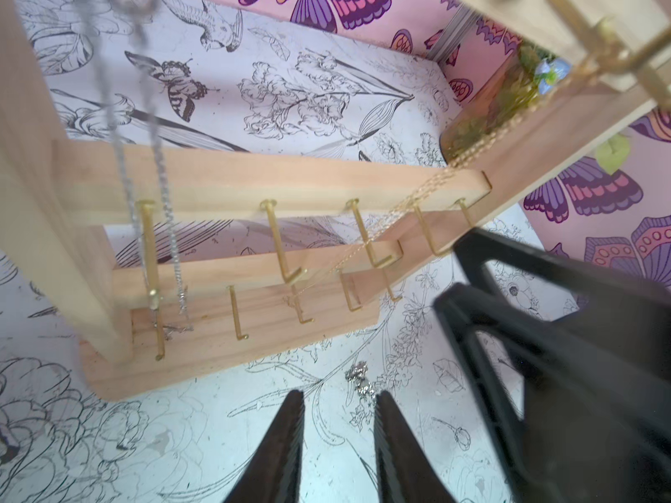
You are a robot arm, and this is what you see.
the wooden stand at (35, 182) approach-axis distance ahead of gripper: 1.6 cm.
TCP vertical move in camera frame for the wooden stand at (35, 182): Up.
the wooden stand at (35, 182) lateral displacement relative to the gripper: Left: 8.6 cm.
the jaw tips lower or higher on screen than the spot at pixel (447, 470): Higher.
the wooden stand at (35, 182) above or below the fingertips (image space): Above.
